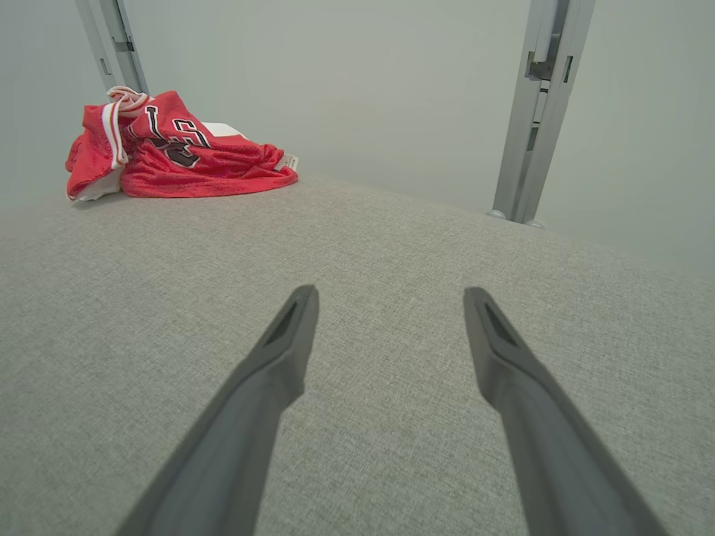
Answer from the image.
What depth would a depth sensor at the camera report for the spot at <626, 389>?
7.7in
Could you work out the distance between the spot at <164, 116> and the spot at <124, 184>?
3.6in
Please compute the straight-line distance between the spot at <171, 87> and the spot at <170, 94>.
24.6in
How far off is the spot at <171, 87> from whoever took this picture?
38.0in
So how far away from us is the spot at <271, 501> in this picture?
6.5in
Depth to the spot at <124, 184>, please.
17.0in
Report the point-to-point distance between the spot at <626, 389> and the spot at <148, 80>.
48.1in
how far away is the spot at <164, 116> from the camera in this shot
17.0in
